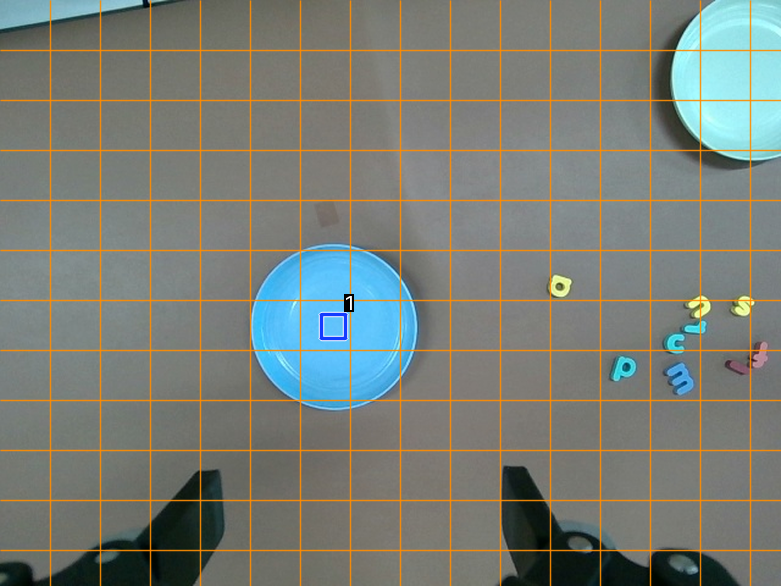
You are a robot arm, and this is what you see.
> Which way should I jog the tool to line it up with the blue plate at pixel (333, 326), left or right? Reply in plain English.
Horizontally, the blue plate at pixel (333, 326) is offset from the gripper to the left.
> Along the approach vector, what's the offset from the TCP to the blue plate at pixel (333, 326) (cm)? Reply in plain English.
The forward distance from the fingertips along the gripper's axis to the blue plate at pixel (333, 326) is 42 cm.
